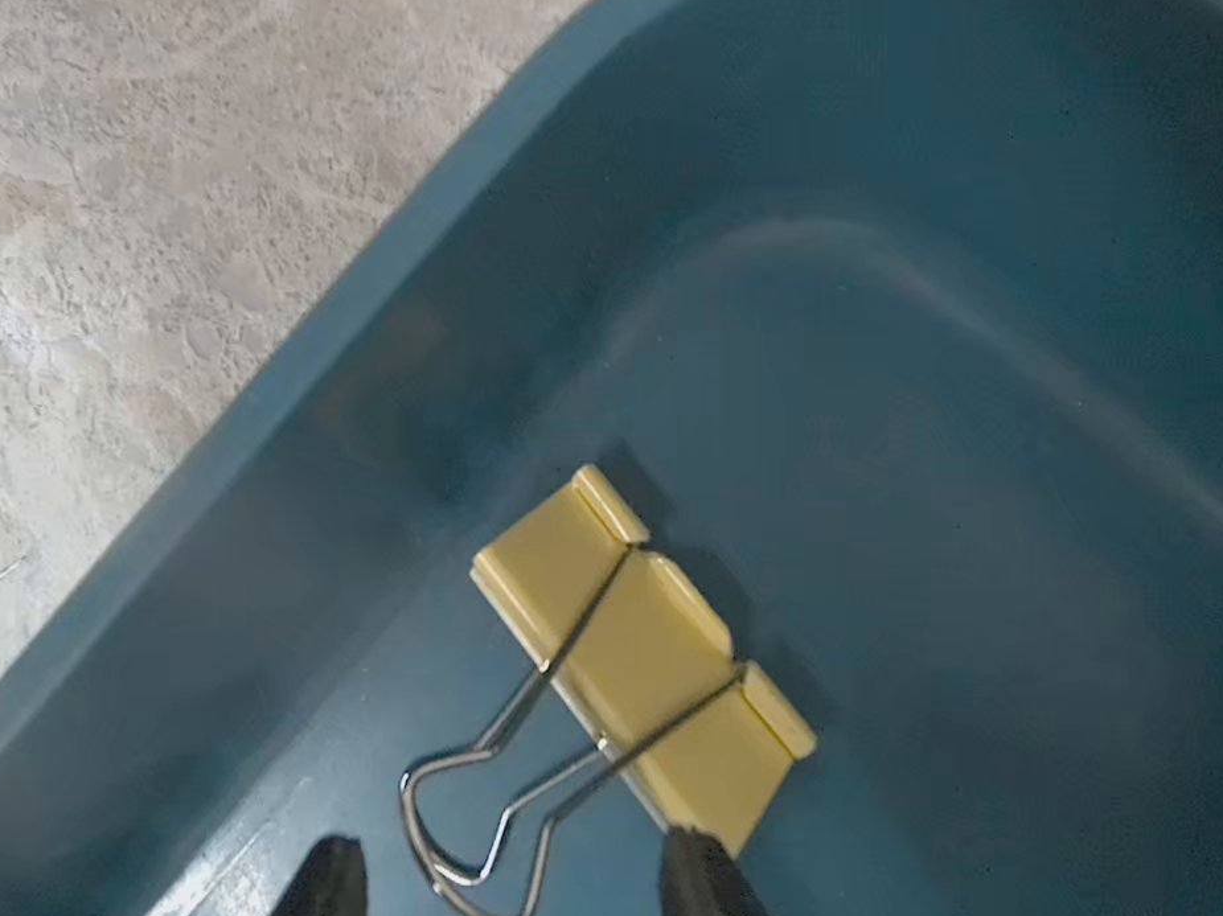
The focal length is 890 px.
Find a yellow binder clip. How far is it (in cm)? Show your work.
Pixel: (624, 641)
Edges: (417, 859), (716, 615)
Size in the image = sqrt((716 - 417)^2 + (859 - 615)^2) = 386 px
Actual size: about 6.0 cm
Depth = focal length * actual size / size in the image = 890 * 6.0 / 386 = 13.8 cm
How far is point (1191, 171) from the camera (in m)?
0.094
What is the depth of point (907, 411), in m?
0.136
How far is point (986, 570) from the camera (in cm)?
13.3
